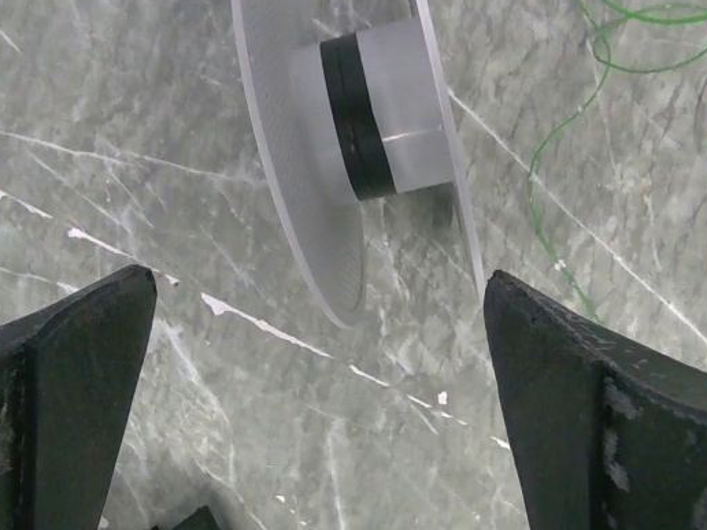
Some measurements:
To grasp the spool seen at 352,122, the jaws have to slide right.
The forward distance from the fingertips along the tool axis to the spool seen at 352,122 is 0.111m.
